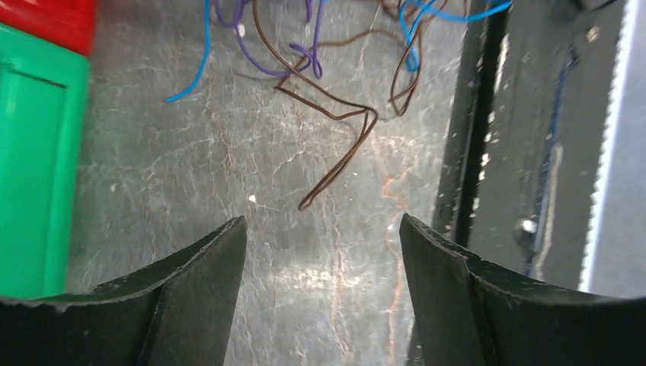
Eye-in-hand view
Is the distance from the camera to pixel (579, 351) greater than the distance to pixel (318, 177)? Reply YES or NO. NO
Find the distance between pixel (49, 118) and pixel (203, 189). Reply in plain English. The segment joining pixel (49, 118) and pixel (203, 189) has a length of 0.075 m.
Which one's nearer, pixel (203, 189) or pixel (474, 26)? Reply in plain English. Between pixel (203, 189) and pixel (474, 26), the one that comes first in depth is pixel (203, 189).
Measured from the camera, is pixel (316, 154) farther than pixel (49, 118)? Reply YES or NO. YES
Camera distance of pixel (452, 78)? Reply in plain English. Along the camera's viewing axis, pixel (452, 78) is 0.234 m out.
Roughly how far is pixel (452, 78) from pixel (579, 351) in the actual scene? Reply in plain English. The distance of pixel (452, 78) from pixel (579, 351) is about 0.216 m.
